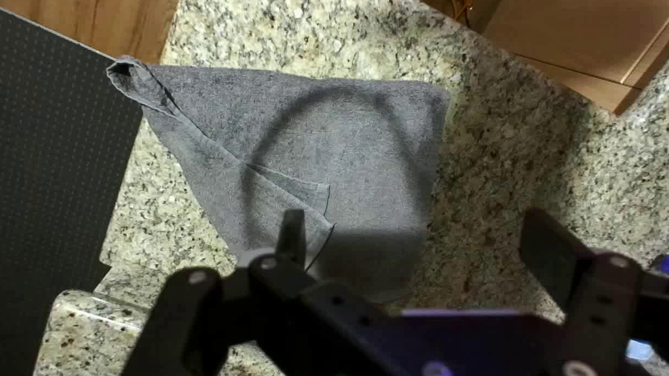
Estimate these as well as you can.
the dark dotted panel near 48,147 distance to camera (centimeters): 146
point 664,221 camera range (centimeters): 59
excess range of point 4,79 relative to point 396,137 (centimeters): 84
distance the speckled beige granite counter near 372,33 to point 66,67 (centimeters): 131
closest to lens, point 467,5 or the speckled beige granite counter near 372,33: speckled beige granite counter near 372,33
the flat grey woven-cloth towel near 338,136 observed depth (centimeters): 52
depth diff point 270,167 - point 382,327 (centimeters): 44
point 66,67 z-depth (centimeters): 135
